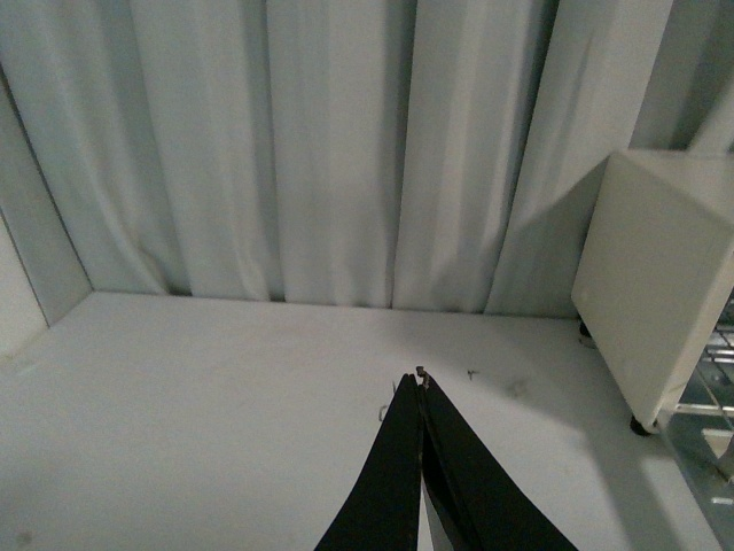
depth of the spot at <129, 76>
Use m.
Approx. 0.453 meters.
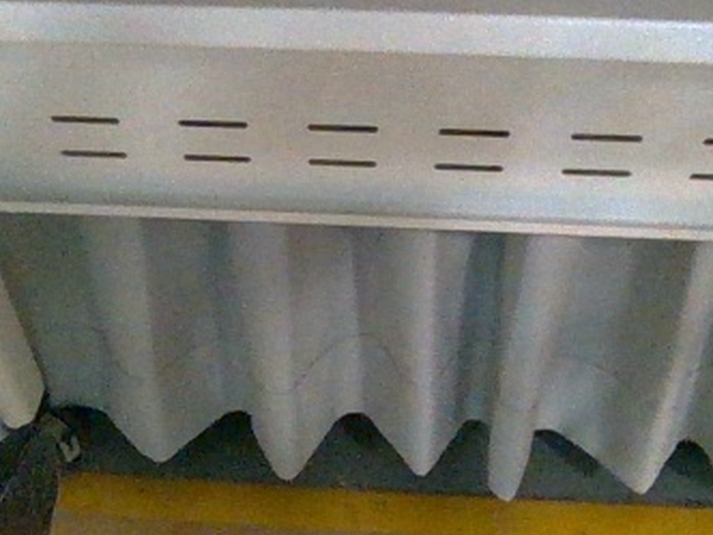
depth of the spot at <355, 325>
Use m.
Approx. 0.759 meters.
